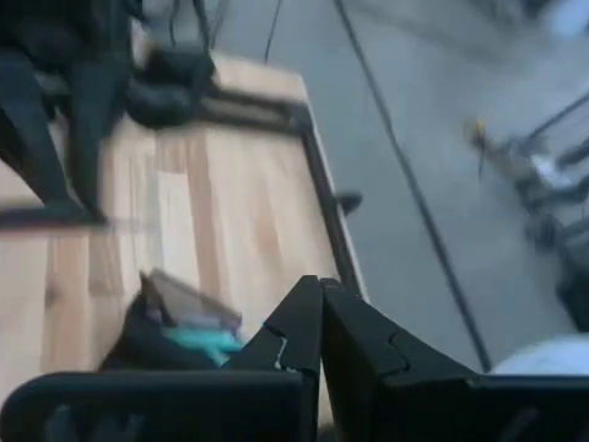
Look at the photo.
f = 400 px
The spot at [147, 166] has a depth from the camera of 0.56 m.
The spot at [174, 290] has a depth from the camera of 0.40 m.
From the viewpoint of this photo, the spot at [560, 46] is 4.89 m away.
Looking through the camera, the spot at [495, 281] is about 2.28 m away.
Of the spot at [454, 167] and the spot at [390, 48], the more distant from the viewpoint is the spot at [390, 48].
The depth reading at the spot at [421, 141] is 2.64 m.
